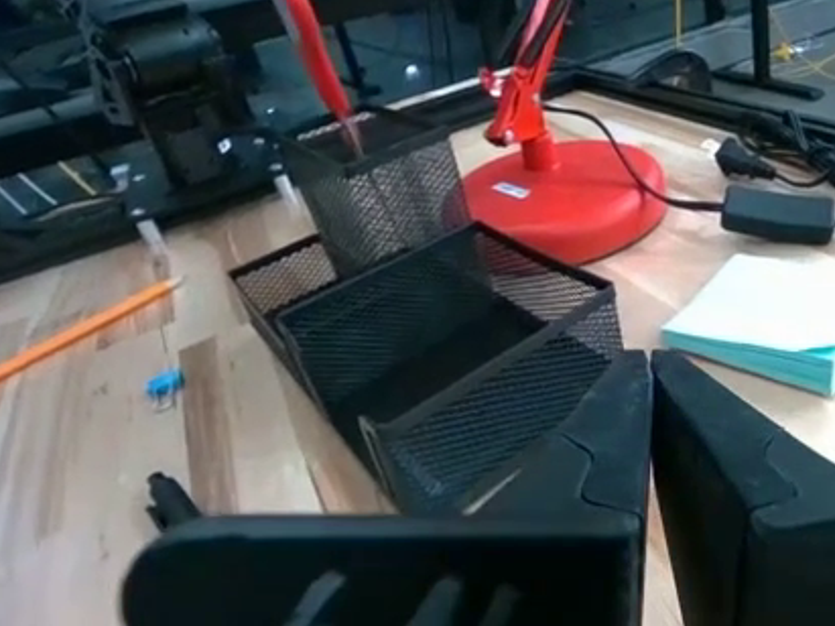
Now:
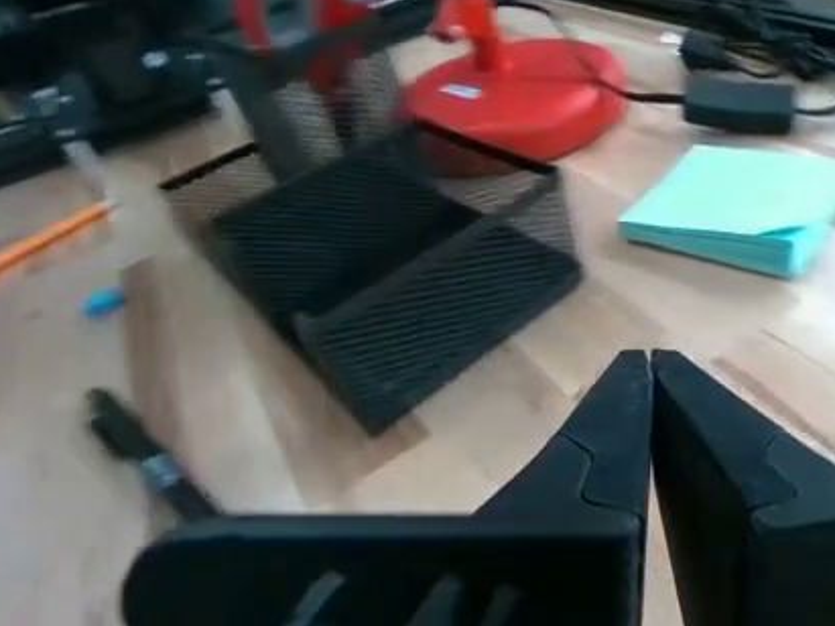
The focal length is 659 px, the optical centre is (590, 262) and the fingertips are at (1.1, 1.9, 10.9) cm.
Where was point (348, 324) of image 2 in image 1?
[414, 430]
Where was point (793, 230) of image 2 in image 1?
[834, 349]
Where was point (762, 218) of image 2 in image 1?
[804, 335]
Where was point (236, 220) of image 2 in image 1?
[301, 314]
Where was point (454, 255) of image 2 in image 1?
[515, 364]
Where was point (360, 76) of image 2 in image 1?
[424, 183]
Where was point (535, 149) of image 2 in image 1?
[580, 250]
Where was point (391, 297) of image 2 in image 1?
[455, 404]
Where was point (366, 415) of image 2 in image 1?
[416, 512]
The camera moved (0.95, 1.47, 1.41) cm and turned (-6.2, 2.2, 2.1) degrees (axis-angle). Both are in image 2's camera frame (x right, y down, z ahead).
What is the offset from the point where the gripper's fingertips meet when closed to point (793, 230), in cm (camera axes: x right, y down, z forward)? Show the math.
Match in image 1: (834, 349)
Lens distortion: small
With the camera's turn undone = (834, 349) rotated by (6.2, -2.2, -2.1) degrees = (806, 268)
Parallax in y = 268 − 230 = 38 px
Pixels from centre = 268 − 262 = 6 px
Depth = (focal length × move down − pixels from centre × move ahead) ÷ parallax = (659 × 1.47 − 6 × 1.41) ÷ 38 = (968.73 − 8.46) ÷ 38 = 960.27 ÷ 38 = 25.3 cm
Right of the camera = (x − centre x) × depth ÷ focal length = (793 − 590) × 25.3 ÷ 659 = 7.8 cm
Down from the camera = (y − centre y) × depth ÷ focal length = (230 − 262) × 25.3 ÷ 659 = -1.2 cm
From the fingertips = (right, down, depth) − fingertips = (7.8, -1.2, 25.3) − (1.1, 1.9, 10.9) = (6.7, -3.1, 14.4) cm
Would closing now pinch that exact spot? no
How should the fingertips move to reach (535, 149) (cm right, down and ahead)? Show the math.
Match in image 1: (580, 250)
Lens distortion: small
With the camera's turn undone = (580, 250) rotated by (6.2, -2.2, -2.1) degrees = (553, 179)
Parallax in y = 179 − 149 = 30 px
Pixels from centre = 179 − 262 = -83 px
Depth = (focal length × move down − pixels from centre × move ahead) ÷ parallax = (659 × 1.47 − (-83) × 1.41) ÷ 30 = (968.73 − (-117.03)) ÷ 30 = 1085.76 ÷ 30 = 36.2 cm
Right of the camera = (x − centre x) × depth ÷ focal length = (535 − 590) × 36.2 ÷ 659 = -3.0 cm
Down from the camera = (y − centre y) × depth ÷ focal length = (149 − 262) × 36.2 ÷ 659 = -6.2 cm
From the fingertips = (right, down, depth) − fingertips = (-3.0, -6.2, 36.2) − (1.1, 1.9, 10.9) = (-4.1, -8.1, 25.3) cm
Would closing now pinch that exact spot? no
